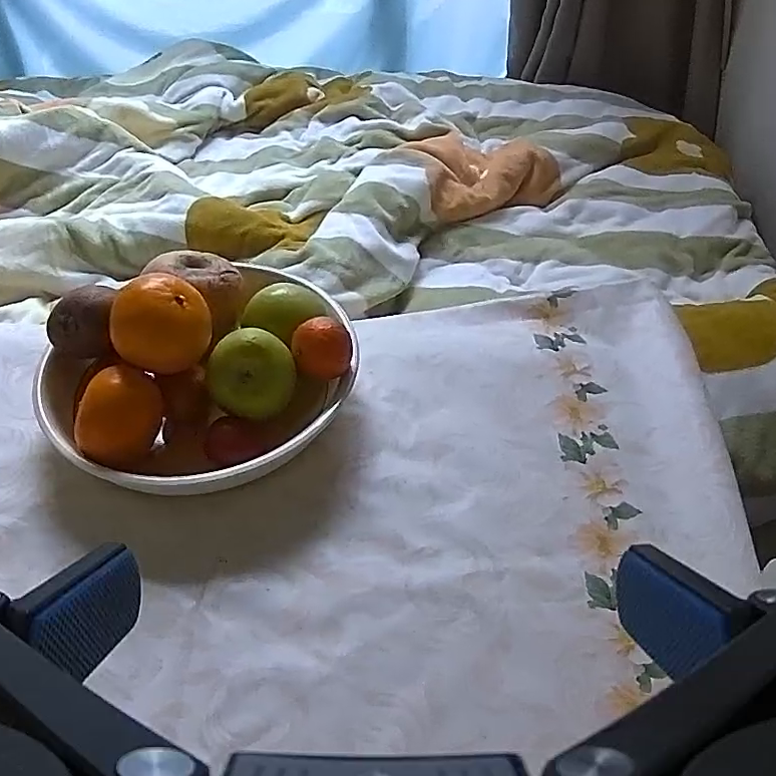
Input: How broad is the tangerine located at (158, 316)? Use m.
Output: 0.057m
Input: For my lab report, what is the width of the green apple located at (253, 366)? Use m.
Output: 0.051m
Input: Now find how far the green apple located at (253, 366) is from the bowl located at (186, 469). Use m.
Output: 0.070m
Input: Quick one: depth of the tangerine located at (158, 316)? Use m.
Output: 0.389m
